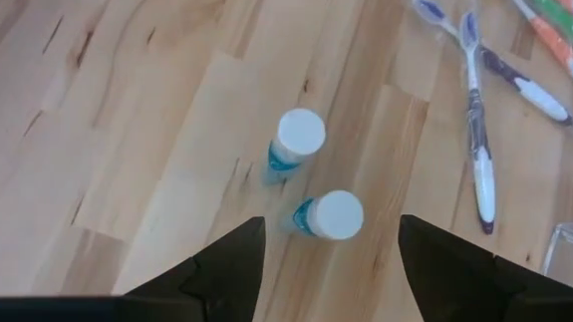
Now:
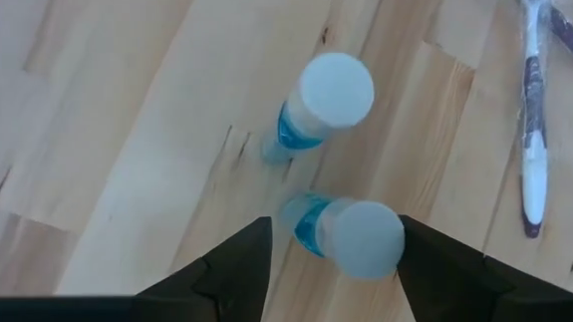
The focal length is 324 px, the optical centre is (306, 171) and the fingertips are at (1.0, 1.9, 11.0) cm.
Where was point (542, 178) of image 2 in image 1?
[491, 184]
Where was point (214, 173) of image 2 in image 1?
[227, 193]
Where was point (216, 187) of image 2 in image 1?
[229, 203]
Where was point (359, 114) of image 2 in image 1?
[316, 145]
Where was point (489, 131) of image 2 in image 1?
[444, 149]
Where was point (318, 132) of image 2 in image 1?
[294, 158]
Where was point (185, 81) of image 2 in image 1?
[204, 127]
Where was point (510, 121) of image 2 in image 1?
[461, 140]
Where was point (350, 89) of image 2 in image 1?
[310, 131]
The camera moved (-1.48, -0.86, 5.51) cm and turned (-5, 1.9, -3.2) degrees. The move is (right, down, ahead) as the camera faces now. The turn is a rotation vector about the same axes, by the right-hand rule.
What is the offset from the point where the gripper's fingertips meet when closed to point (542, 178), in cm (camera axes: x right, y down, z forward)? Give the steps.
In image 1: (491, 184)
Lens distortion: small
Corrected for the turn = (491, 184) rotated by (5, -1.9, 3.2) degrees = (477, 166)
Shift in x = 477 − 542 = -65 px
Pixels from centre = 477 − 306 = 171 px
Depth = (focal length × move right − pixels from centre × move ahead) ÷ shift = (324 × (-1.48) − 171 × 5.51) ÷ (-65) = (-479.52 − 942.21) ÷ (-65) = -1421.73 ÷ (-65) = 21.9 cm
Right of the camera ≈ 16.2 cm
Down from the camera ≈ 0.5 cm
Offset = (right, down, depth) − fingertips = (16.2, 0.5, 21.9) − (1.0, 1.9, 11.0) = (15.2, -1.4, 10.9) cm
Would closing now pinch that exact spot? no
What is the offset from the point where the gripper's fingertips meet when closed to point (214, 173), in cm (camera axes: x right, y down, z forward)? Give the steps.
In image 1: (227, 193)
Lens distortion: small
Corrected for the turn = (227, 193) rotated by (5, -1.9, 3.2) degrees = (215, 160)
Shift in y = 160 − 173 = -13 px
Pixels from centre = 160 − 171 = -11 px
Depth = (focal length × move down − pixels from centre × move ahead) ÷ shift = (324 × (-0.86) − (-11) × 5.51) ÷ (-13) = (-278.64 − (-60.61)) ÷ (-13) = -218.03 ÷ (-13) = 16.8 cm
Right of the camera = (x − centre x) × depth ÷ focal length = (214 − 306) × 16.8 ÷ 324 = -4.8 cm
Down from the camera = (y − centre y) × depth ÷ focal length = (173 − 171) × 16.8 ÷ 324 = 0.1 cm
Offset = (right, down, depth) − fingertips = (-4.8, 0.1, 16.8) − (1.0, 1.9, 11.0) = (-5.8, -1.8, 5.8) cm
Would closing now pinch that exact spot? no
